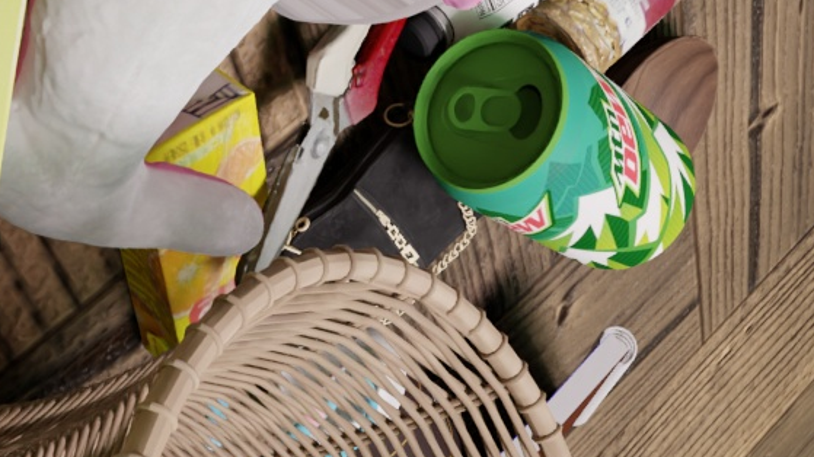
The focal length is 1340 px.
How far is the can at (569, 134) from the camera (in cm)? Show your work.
Edges: (433, 66), (676, 238)
Real size ≈ 13.9 cm
Apparent size = √((676 - 433)² + (238 - 66)²) = 298 px
Depth = focal length · real size / apparent size = 1340 · 13.9 / 298 = 62.5 cm
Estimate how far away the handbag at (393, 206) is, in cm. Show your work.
Edges: (296, 221), (478, 221)
Real size ≈ 8.7 cm
Apparent size = 478 - 296 = 182 px
Depth = focal length · real size / apparent size = 1340 · 8.7 / 182 = 64.1 cm
